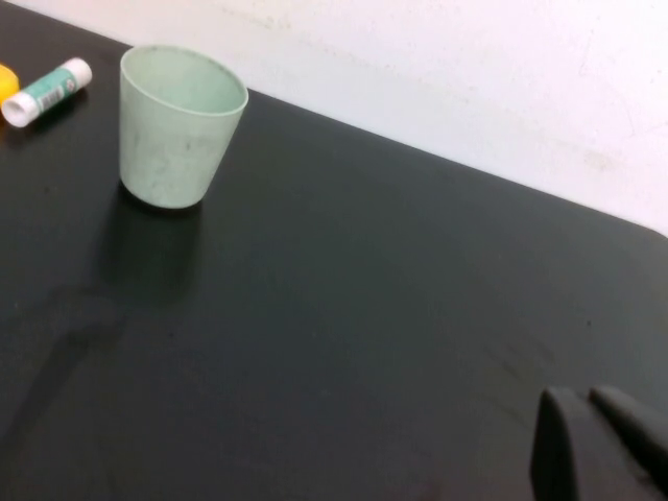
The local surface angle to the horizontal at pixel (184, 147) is 81°.
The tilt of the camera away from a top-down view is 52°.
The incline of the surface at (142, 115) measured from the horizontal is 83°.
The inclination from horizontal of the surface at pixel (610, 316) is 0°.
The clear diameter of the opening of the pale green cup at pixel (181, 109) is 3.0 in.
